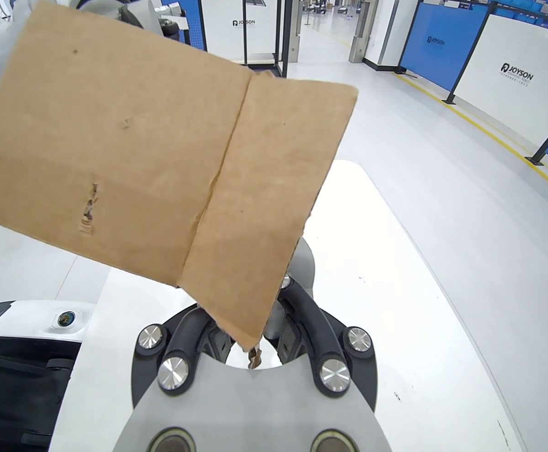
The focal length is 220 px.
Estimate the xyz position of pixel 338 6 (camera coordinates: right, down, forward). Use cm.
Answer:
(113.6, -390.8, 380.9)

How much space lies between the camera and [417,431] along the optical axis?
26.1 cm

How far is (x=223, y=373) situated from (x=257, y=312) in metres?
0.023

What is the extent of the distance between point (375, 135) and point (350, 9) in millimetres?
3270

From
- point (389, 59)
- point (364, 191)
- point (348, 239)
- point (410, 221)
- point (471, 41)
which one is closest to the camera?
point (348, 239)

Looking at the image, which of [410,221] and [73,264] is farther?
[410,221]

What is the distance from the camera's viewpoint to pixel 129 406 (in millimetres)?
262

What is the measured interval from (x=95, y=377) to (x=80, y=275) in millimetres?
1163

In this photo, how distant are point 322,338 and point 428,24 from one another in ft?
15.162

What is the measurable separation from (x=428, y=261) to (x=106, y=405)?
57.06 inches

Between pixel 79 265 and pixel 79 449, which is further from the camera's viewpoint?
pixel 79 265

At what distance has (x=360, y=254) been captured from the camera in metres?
0.436

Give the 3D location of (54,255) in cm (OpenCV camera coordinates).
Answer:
(-129.9, 17.9, 121.3)

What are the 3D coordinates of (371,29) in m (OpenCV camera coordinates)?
(1.608, -3.257, 3.576)

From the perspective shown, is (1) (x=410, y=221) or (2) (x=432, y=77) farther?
(2) (x=432, y=77)

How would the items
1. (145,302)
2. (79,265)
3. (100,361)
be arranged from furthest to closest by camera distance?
(79,265), (145,302), (100,361)

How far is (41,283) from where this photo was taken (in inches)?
43.03

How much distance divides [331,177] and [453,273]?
3.551ft

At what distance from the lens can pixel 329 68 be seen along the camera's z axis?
373.6 centimetres

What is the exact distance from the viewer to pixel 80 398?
26.2 centimetres

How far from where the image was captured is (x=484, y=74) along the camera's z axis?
2373 mm

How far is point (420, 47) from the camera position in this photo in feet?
10.376

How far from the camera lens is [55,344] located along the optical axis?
0.541m
